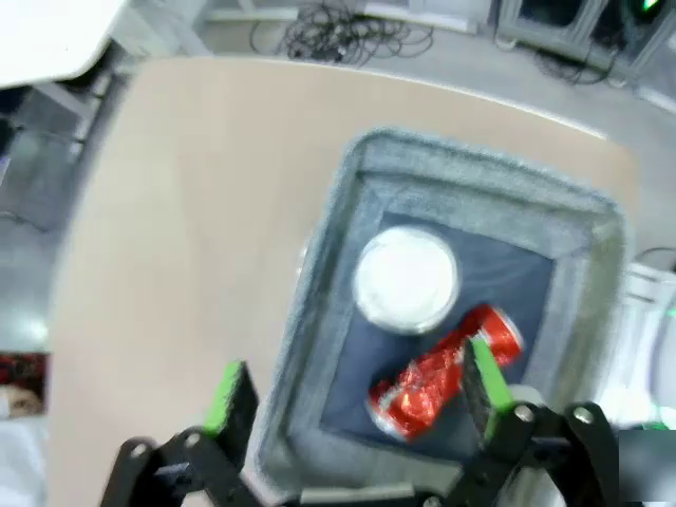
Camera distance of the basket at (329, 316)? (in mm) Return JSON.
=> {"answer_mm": 317}
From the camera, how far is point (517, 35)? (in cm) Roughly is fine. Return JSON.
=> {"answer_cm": 107}
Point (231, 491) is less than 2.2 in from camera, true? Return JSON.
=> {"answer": false}
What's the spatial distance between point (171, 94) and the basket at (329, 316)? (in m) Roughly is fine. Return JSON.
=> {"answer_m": 0.32}
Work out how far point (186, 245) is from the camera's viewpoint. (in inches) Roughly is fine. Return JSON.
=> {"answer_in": 14}
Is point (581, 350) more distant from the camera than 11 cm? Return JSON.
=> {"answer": true}
